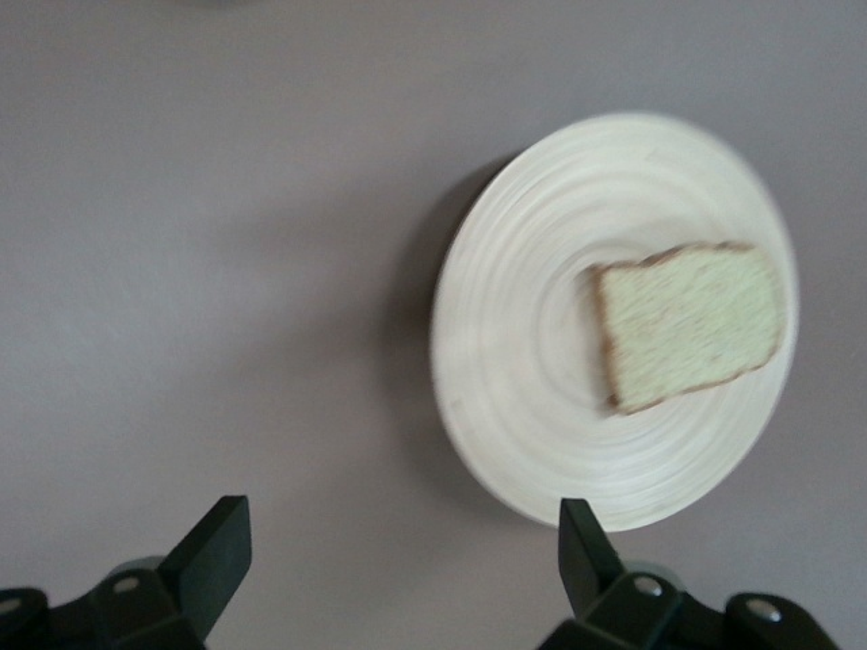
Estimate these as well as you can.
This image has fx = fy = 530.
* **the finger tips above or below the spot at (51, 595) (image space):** above
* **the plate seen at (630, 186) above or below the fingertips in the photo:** above
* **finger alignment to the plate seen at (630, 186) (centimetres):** right: 15.2 and up: 14.9
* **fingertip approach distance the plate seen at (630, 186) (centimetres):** 23.6
